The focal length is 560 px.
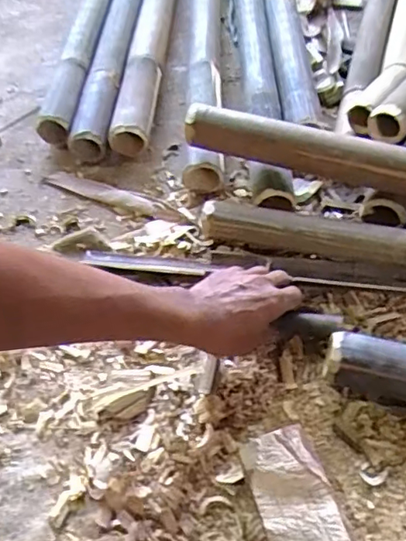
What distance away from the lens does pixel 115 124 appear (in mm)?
790

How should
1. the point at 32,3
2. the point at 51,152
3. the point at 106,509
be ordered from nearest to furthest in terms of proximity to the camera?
the point at 106,509 < the point at 51,152 < the point at 32,3

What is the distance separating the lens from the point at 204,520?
0.533 metres

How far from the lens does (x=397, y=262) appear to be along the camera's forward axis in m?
0.619

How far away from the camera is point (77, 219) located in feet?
2.503

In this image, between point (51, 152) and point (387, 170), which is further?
point (51, 152)

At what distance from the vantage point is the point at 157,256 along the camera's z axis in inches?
27.36

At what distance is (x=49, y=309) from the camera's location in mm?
414

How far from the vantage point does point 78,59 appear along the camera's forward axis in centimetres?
87.9

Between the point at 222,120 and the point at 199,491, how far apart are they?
0.420 m

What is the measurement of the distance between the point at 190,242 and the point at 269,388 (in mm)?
211

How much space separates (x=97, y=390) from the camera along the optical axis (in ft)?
2.002

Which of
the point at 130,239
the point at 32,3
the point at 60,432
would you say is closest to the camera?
the point at 60,432

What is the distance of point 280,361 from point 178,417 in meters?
0.125

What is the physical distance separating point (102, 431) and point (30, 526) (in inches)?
4.22

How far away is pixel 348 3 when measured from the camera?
3.308 feet

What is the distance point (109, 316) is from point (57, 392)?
0.195 meters

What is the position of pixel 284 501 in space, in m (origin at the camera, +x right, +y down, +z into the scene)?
(0.072, 0.204, 0.493)

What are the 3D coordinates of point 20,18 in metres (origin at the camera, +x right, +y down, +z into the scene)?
(-0.345, -0.477, 1.064)

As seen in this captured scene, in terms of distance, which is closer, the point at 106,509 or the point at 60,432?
the point at 106,509

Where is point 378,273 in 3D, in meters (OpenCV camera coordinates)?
(0.202, 0.004, 0.634)

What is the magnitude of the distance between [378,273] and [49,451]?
1.333 ft

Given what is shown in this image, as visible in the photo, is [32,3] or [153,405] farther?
[32,3]
